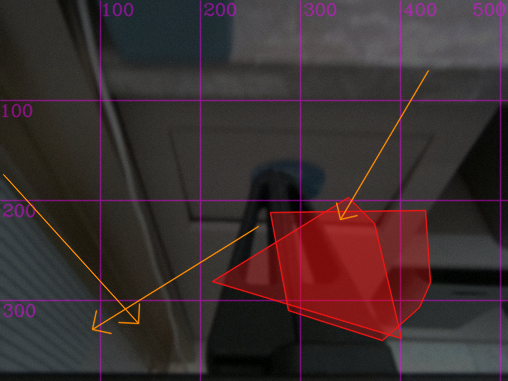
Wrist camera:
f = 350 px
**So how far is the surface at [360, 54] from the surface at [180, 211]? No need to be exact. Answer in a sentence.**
Going straight from the surface at [360, 54] to the surface at [180, 211] covers 13in.

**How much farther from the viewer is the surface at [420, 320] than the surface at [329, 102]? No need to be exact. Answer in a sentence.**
Relative to the camera, the surface at [420, 320] is deeper than the surface at [329, 102] by 21in.

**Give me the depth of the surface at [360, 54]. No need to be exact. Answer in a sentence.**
The photo places the surface at [360, 54] at a depth of 11in.

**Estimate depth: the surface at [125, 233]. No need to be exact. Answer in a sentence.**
The surface at [125, 233] has a depth from the camera of 19in.

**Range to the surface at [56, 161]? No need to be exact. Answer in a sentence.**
The distance from the camera to the surface at [56, 161] is 14in.

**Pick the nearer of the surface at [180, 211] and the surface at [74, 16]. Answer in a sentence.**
Comparing how far the surface at [180, 211] and the surface at [74, 16] are from the camera, the nearer is the surface at [74, 16].

